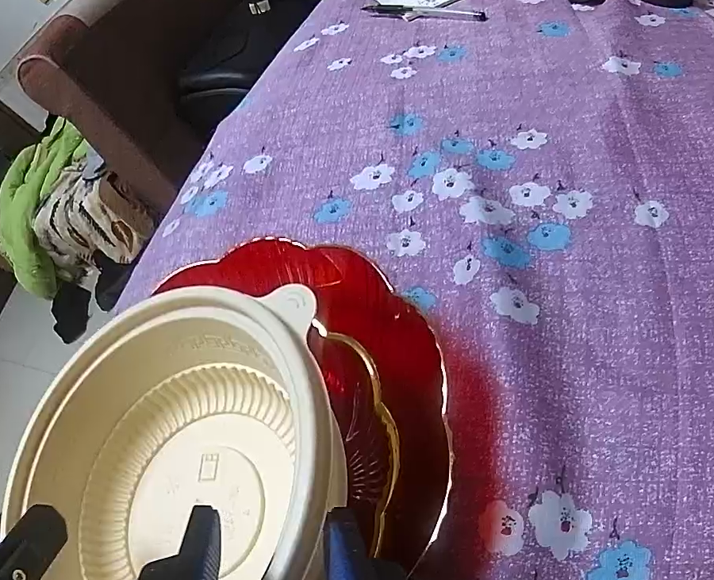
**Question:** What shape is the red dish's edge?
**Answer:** Wavy and scalloped

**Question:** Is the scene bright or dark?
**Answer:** The scene is brightly lit.

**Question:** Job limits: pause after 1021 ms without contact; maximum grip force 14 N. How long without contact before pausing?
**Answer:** 1021 ms

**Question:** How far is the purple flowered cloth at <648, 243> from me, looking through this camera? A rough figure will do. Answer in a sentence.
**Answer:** By my estimate, the purple flowered cloth at <648, 243> is 196 millimeters from the camera.

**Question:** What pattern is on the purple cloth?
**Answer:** Floral

